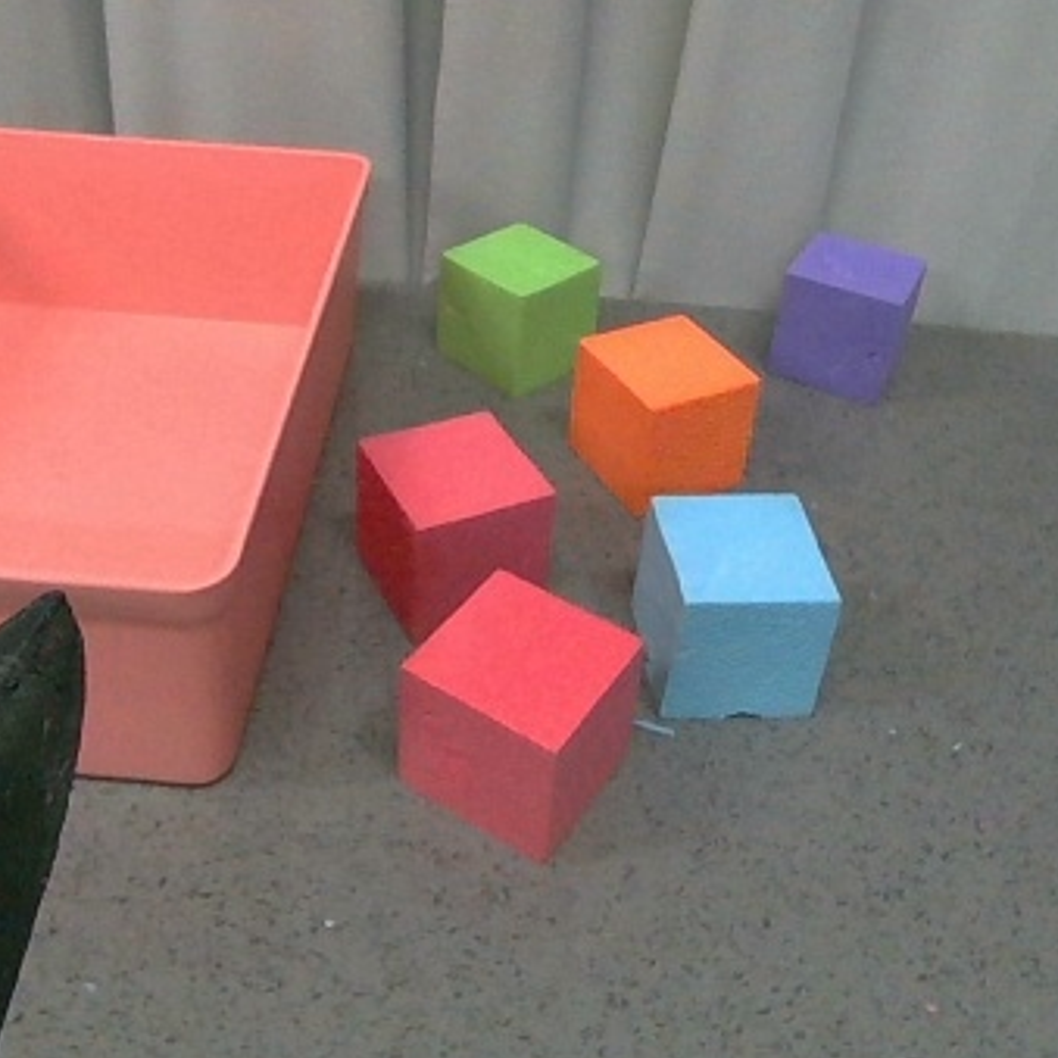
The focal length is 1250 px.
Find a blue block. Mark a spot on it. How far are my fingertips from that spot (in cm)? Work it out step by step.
Where the fingertips would meet: pixel (604, 640), depth ≈ 10.2 cm
Blue block: pixel (734, 585), depth ≈ 43.9 cm
Forward = object depth - fingertip depth = 43.9 - 10.2 = 33.7 cm
Right of the fingertips ≈ 8.0 cm
Down from the fingertips ≈ 4.2 cm
Straight-line distance = √(forward² + right² + down²) = √(33.7² + 8.0² + 4.2²) = 34.9 cm
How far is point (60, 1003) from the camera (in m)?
0.359
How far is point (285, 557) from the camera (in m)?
0.485
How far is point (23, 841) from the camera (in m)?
0.089
